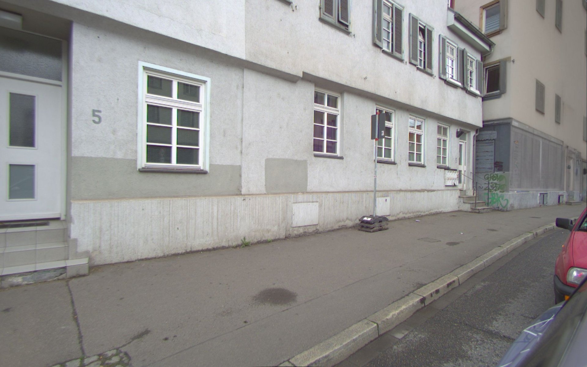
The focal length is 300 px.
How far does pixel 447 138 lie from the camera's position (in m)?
12.1

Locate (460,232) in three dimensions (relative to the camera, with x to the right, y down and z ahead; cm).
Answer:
(428, 127, 761)

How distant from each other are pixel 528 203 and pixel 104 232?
16.5 m

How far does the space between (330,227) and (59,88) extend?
19.7 ft

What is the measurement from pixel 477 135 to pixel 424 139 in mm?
5287

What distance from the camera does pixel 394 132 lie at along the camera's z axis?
31.9 feet

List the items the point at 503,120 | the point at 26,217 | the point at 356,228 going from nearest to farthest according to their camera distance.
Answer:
the point at 26,217 < the point at 356,228 < the point at 503,120

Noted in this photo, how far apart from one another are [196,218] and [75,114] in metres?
2.31

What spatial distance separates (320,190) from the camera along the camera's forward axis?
293 inches

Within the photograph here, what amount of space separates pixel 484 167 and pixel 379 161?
8.27 metres

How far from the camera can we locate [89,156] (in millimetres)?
4434

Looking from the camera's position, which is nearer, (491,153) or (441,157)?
(441,157)

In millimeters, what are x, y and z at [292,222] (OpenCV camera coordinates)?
(61, 907, 6735)

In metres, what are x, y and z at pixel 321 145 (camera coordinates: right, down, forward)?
(0.83, -0.89, 8.00)

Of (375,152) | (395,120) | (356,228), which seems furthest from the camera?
(395,120)

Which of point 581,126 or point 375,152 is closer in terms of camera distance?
point 375,152

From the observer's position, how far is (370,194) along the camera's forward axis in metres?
8.59

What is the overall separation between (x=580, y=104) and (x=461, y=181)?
1025cm

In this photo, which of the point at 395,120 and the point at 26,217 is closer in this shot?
the point at 26,217

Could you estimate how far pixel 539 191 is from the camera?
1432 centimetres

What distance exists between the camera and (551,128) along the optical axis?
14.9 metres

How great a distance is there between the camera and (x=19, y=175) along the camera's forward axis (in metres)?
4.66

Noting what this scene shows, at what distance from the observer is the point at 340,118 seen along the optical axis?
8.04 meters
